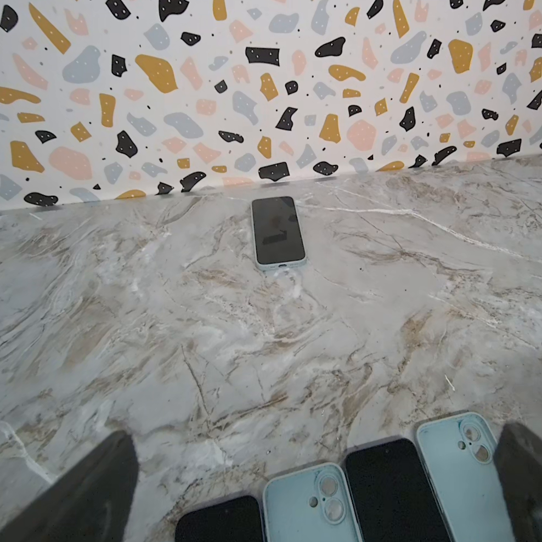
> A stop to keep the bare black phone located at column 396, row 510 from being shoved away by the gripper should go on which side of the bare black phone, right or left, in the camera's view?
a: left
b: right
b
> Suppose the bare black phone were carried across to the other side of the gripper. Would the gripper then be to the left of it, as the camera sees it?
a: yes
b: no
b
